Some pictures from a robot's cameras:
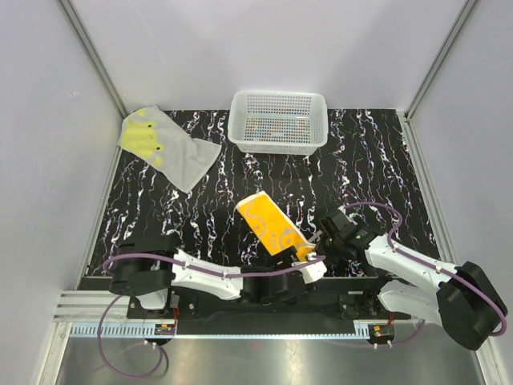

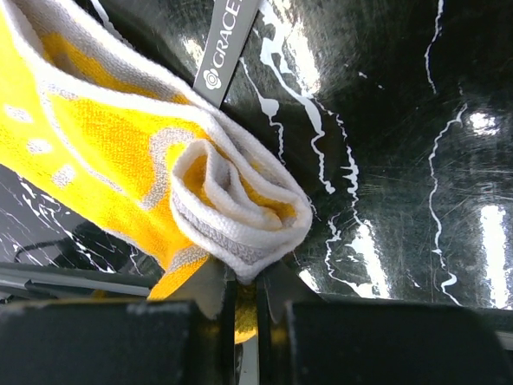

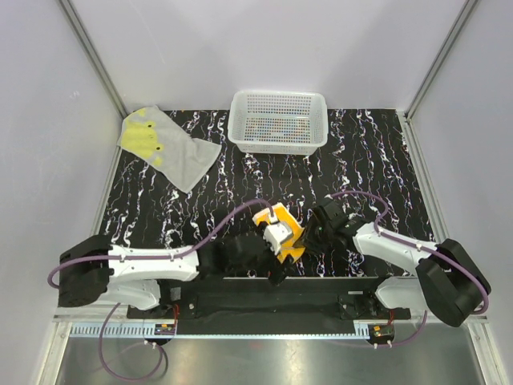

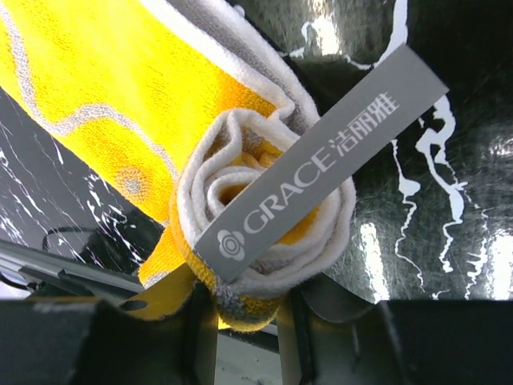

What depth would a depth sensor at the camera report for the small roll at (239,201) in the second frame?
~119mm
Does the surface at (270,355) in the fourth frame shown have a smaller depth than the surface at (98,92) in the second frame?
no
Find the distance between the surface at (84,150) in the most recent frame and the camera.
~165mm
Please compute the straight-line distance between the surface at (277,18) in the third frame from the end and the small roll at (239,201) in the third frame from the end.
~59mm
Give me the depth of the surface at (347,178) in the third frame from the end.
~124mm
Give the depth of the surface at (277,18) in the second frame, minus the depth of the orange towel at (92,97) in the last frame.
-50mm
